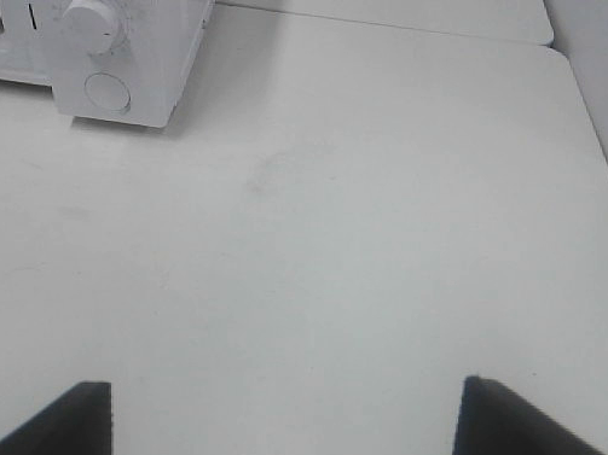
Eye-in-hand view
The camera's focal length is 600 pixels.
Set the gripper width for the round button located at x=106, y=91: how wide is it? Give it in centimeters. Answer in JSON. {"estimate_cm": 3.5}
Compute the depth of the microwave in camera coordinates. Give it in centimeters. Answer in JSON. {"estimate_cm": 46.5}
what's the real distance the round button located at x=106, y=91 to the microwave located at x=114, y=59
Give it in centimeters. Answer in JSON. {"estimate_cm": 3.1}
